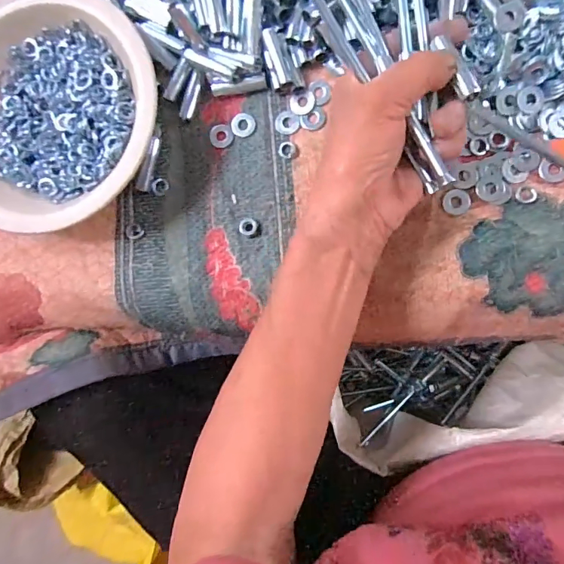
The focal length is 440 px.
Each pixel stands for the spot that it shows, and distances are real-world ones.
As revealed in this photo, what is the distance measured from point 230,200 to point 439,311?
0.176 m

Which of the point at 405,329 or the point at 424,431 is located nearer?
the point at 405,329

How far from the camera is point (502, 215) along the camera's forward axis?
11.28 inches

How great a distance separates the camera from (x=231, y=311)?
332 mm

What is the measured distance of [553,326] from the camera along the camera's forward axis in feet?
1.016

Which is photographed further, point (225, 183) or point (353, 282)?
point (225, 183)

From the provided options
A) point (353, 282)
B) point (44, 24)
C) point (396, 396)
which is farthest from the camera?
point (396, 396)

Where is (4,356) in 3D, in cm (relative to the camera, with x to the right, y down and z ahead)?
(-22.2, 5.8, 37.5)

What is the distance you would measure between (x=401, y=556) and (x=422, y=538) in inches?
0.71

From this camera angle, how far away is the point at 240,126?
1.094 feet

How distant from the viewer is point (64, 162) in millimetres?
320

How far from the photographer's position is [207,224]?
33.6cm

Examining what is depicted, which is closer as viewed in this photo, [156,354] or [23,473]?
[156,354]

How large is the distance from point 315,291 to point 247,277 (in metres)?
0.085

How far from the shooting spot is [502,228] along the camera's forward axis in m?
0.285

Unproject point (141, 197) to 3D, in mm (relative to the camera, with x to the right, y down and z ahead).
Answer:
(-107, -67, 343)

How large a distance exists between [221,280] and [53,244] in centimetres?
13.3

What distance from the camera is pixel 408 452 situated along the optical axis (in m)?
0.400

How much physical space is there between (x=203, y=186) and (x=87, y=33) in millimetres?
133

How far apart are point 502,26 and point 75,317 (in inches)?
14.89

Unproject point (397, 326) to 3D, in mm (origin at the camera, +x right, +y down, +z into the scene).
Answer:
(88, 32, 326)

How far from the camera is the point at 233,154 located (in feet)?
1.097

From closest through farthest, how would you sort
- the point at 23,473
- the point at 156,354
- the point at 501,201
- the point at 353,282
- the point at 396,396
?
the point at 353,282 < the point at 501,201 < the point at 156,354 < the point at 396,396 < the point at 23,473
